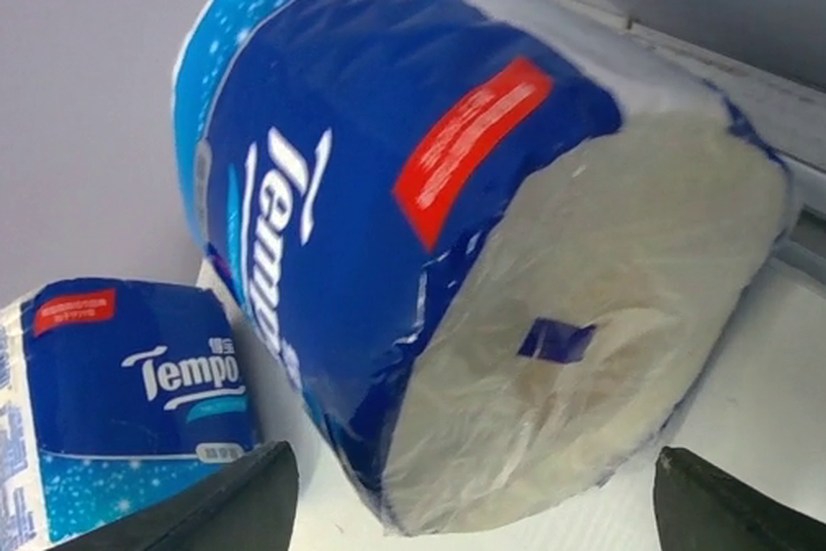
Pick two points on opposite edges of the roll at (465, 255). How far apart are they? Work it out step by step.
Actual size ≈ 14.0 cm
Edge pixels: (176, 88), (689, 386)
Size in the image = √((689 − 176)² + (386 − 88)²) = 593 px
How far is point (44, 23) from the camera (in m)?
0.298
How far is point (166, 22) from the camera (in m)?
0.326
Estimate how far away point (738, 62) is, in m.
0.215
